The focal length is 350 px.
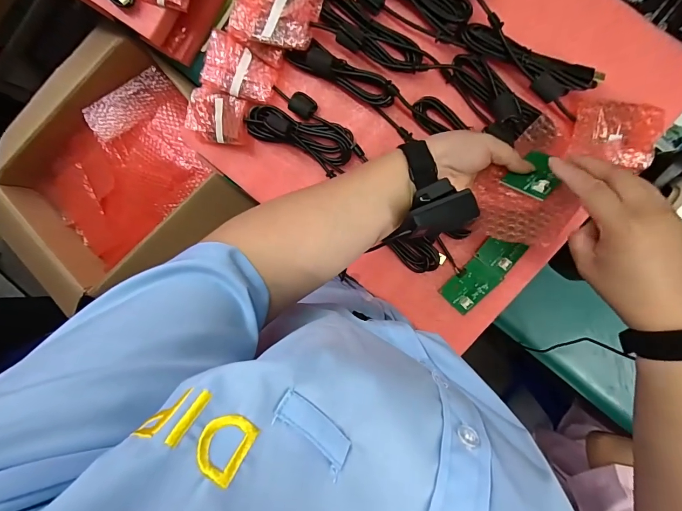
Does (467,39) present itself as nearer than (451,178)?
No

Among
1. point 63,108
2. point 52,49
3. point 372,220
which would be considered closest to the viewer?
point 372,220

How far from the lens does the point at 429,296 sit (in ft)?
1.501

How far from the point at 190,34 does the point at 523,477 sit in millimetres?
707

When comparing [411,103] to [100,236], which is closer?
[411,103]

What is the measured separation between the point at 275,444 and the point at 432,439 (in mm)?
81

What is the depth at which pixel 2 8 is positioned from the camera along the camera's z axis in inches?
36.34

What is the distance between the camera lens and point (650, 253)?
0.263m

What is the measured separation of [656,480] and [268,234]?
368 mm

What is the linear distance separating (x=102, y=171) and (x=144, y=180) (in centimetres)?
11.6

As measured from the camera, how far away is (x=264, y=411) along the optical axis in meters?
0.137

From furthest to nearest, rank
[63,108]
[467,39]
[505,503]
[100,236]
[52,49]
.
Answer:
1. [52,49]
2. [100,236]
3. [63,108]
4. [467,39]
5. [505,503]

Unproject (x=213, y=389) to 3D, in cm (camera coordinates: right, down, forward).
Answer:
(-4.9, 5.2, 13.5)

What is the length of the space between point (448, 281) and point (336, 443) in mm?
336

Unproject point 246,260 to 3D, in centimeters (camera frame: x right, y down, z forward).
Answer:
(-7.4, 0.4, 27.4)

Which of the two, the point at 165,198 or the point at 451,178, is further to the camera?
the point at 165,198

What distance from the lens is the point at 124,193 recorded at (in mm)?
755

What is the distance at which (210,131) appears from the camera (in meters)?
0.479

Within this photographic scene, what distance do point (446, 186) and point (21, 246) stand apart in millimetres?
925

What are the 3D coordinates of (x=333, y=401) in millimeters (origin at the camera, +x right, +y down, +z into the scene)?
(-3, 65, 155)

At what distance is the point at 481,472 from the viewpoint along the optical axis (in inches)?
6.81

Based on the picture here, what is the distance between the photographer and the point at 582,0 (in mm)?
396

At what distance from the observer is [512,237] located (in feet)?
1.021
